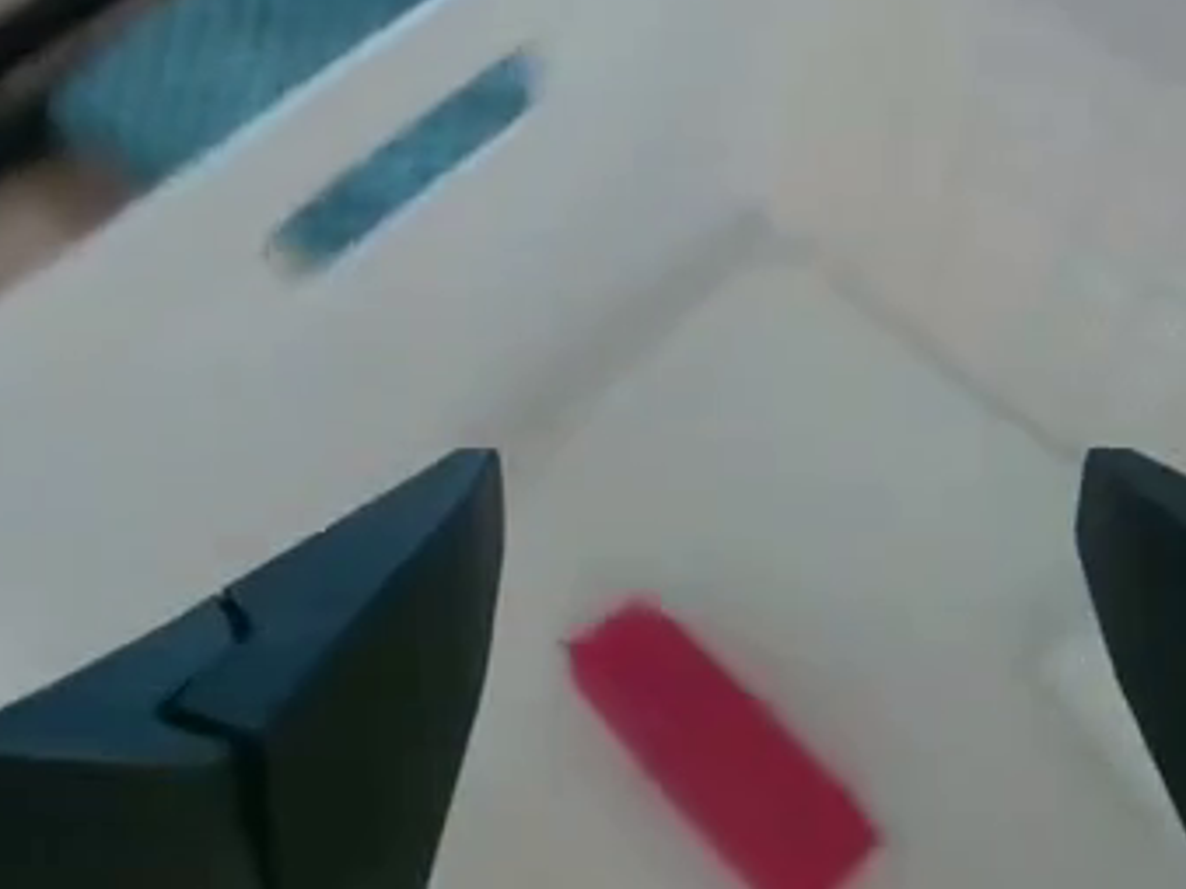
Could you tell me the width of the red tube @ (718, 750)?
About 0.043 meters.
